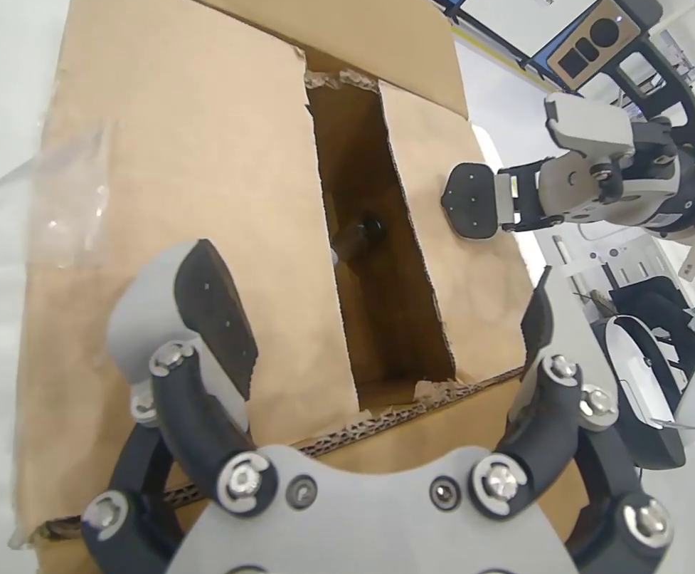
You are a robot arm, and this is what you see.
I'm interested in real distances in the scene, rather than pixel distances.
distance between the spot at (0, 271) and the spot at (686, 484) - 366.3 cm
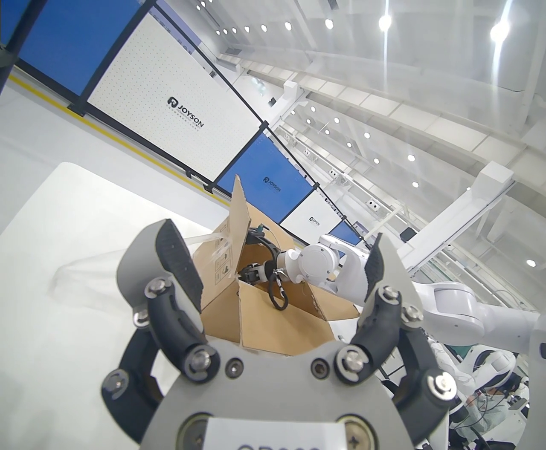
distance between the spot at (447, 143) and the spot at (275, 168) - 679.5 cm
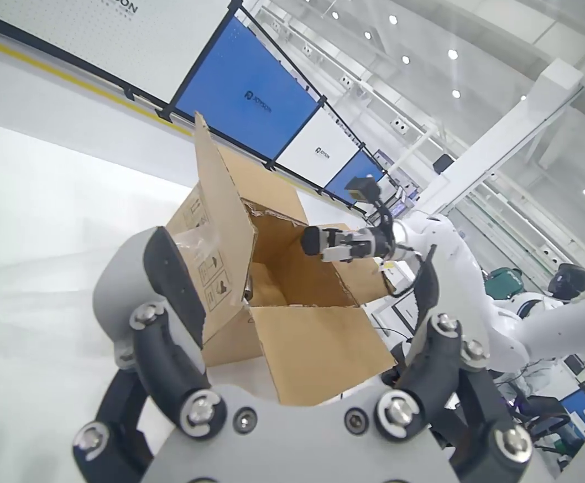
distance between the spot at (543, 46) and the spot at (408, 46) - 316.3 cm
